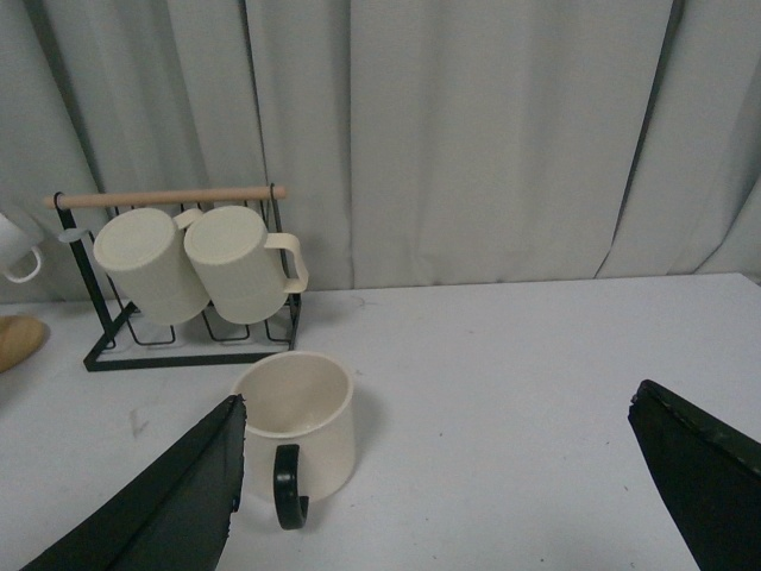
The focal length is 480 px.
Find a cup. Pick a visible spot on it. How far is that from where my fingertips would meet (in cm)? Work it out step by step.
Where the fingertips would meet: pixel (418, 397), depth: about 10.0 cm
Cup: pixel (297, 393), depth: about 42.4 cm
Ahead = object depth - fingertip depth = 42.4 - 10.0 = 32.4 cm
Right of the fingertips: about -8.2 cm
Down from the fingertips: about 6.9 cm
Total distance = sqrt(ahead^2 + right^2 + down^2) = sqrt(32.4^2 + (-8.2)^2 + 6.9^2) = 34.1 cm
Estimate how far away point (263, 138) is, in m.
0.519
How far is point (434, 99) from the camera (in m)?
0.507
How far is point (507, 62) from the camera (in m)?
0.489
